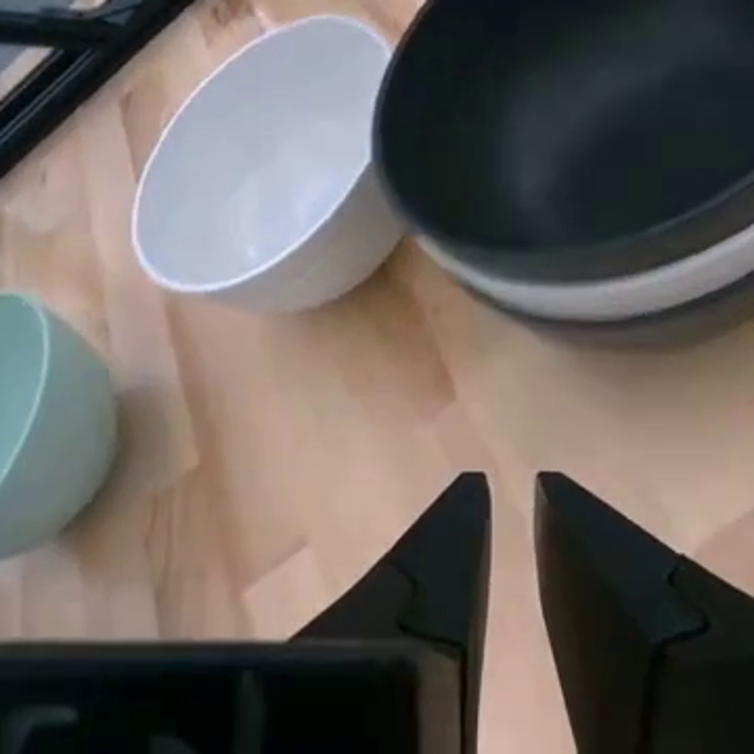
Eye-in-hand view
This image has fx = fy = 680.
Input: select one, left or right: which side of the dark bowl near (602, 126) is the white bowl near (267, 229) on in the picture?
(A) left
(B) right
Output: A
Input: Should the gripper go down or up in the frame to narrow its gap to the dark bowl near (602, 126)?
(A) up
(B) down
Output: A
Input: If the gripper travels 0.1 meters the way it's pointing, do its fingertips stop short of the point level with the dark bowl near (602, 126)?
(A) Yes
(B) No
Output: A
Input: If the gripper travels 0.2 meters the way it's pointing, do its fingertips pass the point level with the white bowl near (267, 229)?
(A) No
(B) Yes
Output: A
